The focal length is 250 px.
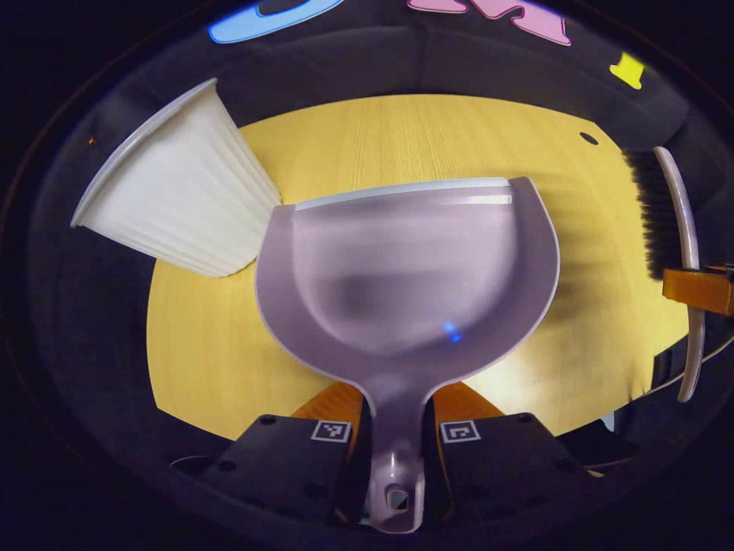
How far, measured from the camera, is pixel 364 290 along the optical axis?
154 mm

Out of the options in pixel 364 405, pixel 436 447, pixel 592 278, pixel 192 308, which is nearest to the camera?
pixel 436 447

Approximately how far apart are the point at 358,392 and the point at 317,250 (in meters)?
0.107

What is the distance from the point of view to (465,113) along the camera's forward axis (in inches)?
7.78

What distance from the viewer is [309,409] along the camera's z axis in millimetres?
91

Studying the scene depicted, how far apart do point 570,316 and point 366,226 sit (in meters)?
0.163

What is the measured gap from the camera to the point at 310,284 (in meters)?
0.163

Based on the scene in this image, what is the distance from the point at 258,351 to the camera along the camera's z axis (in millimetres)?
166

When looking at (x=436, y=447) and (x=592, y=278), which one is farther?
(x=592, y=278)

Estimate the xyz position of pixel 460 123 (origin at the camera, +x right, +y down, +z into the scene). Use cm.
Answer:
(9.1, -18.0, 19.3)

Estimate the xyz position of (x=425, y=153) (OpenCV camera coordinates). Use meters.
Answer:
(0.049, -0.123, 0.187)

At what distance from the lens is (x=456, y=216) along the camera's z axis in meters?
0.146

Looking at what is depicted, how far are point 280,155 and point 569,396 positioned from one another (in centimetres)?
35.7

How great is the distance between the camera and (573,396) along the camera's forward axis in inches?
4.26

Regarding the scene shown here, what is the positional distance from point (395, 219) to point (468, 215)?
0.157ft

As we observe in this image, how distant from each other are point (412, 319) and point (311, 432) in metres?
0.094

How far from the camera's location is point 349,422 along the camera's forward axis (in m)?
0.081

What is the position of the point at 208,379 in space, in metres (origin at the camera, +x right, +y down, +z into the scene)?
(-0.150, 0.105, 0.171)

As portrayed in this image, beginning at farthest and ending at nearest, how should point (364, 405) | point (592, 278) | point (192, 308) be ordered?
point (192, 308) > point (592, 278) > point (364, 405)

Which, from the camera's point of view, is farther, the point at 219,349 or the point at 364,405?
the point at 219,349

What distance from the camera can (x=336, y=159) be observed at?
202mm

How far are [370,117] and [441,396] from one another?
0.942ft
